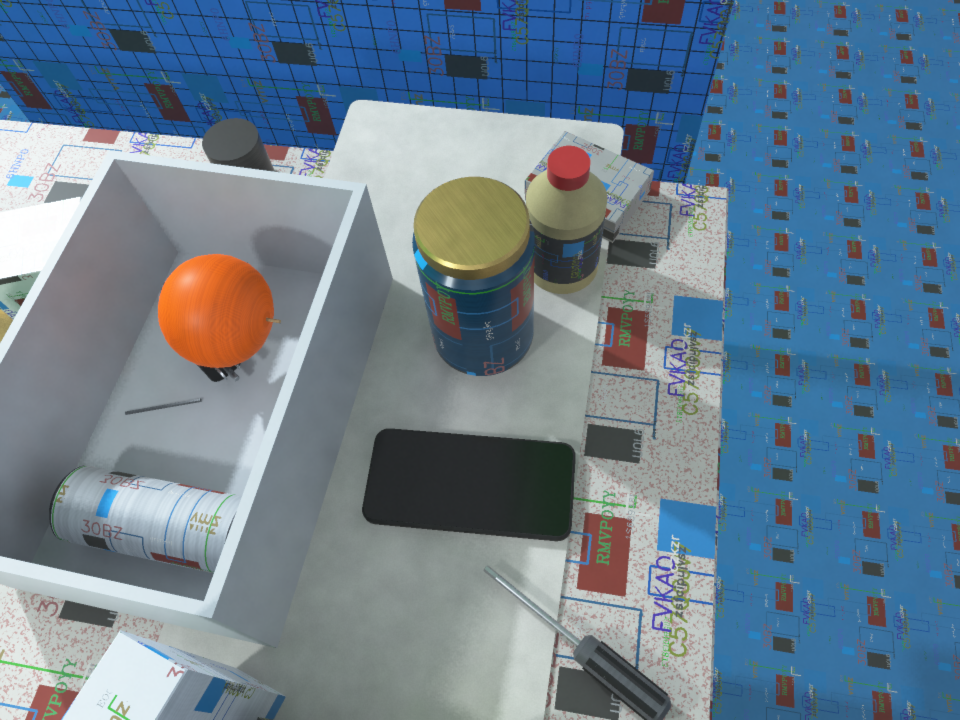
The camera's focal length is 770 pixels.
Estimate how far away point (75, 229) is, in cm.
53.8
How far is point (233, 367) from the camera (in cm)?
60.7
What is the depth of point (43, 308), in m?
0.519
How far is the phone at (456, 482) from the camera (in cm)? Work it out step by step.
Actual span ~ 14.8 cm
Opposite edges: (368, 474), (573, 493)
Apparent span = sqrt((573 - 368)**2 + (493 - 474)**2) = 206 px
Distance from the camera = focal length * actual span / apparent span = 770 * 14.8 / 206 = 55.3 cm
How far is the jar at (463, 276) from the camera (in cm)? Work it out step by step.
Actual span ~ 7.5 cm
Opposite edges: (419, 276), (533, 276)
Apparent span = 533 - 419 = 114 px
Distance from the camera = focal length * actual span / apparent span = 770 * 7.5 / 114 = 50.7 cm
